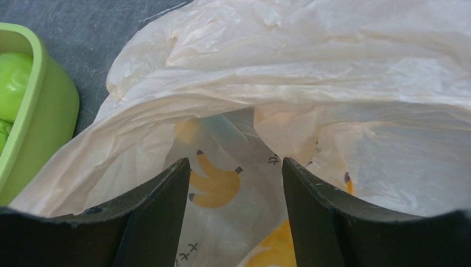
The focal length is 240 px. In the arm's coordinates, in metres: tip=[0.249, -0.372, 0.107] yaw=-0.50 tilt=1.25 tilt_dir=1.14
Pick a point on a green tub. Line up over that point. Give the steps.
Green tub: pixel (41, 133)
Going straight down, the gripper lands at: (256, 185)
Offset right in the picture ~ -0.199 m
Offset up in the picture ~ 0.047 m
Picture right, in the arm's axes = (cos(yaw), sin(yaw)) = (cos(-0.50), sin(-0.50)) = (0.878, -0.479)
Picture up, in the arm's axes = (-sin(yaw), cos(yaw)) = (0.479, 0.878)
Move = offset right * picture right + offset up * picture up = -0.199 * (0.878, -0.479) + 0.047 * (0.479, 0.878) = (-0.152, 0.137) m
New position = tip + move = (0.249, -0.372) + (-0.152, 0.137) = (0.097, -0.235) m
Distance to move = sqrt((-0.152)**2 + 0.137**2) = 0.205 m
Lined up before the move (within 0.02 m)? 0.205 >= 0.02, so no
